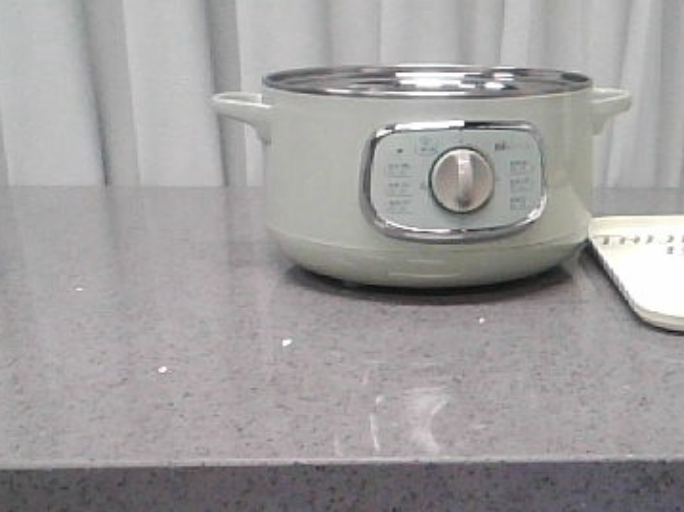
To back away from the knob, should the gripper move toward the right or left side of the image?
Answer:
left
If this photo were cropped to just its right half, would most of the knob survive the crop?
Answer:
yes
